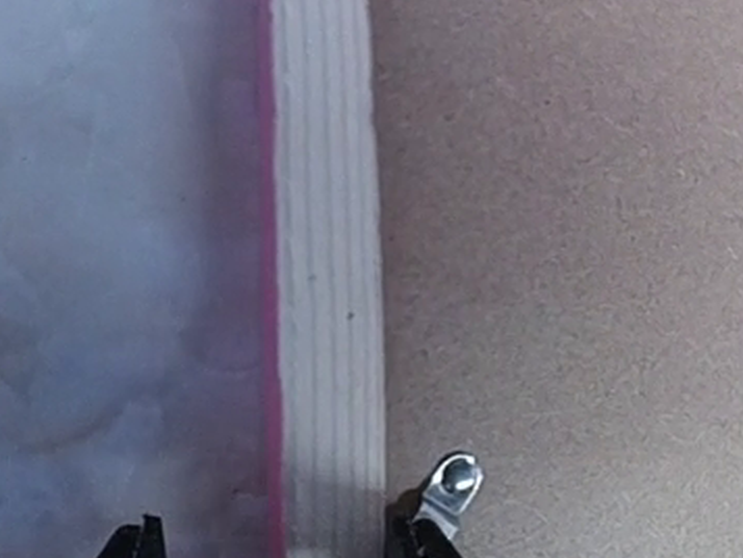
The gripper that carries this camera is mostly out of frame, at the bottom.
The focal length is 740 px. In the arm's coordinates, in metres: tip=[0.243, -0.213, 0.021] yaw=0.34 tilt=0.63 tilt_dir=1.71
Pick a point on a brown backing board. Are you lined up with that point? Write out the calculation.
Brown backing board: at (642, 105)
Where the gripper would land if lowered vertically: (275, 554)
Gap right in the picture ≈ 0.070 m
Gap up in the picture ≈ 0.067 m
Picture right, in the arm's axes = (cos(yaw), sin(yaw)) = (cos(0.34), sin(0.34)) = (0.943, 0.333)
Picture up, in the arm's axes = (-sin(yaw), cos(yaw)) = (-0.333, 0.943)
Move = gap right × picture right + gap up × picture up = 0.070 × (0.943, 0.333) + 0.067 × (-0.333, 0.943) = (0.044, 0.086) m
Target = tip + move = (0.243, -0.213) + (0.044, 0.086) = (0.287, -0.127) m
Distance to move = √(0.044² + 0.086²) = 0.097 m
Lined up (within 0.02 m)? 0.097 ≥ 0.02, so no
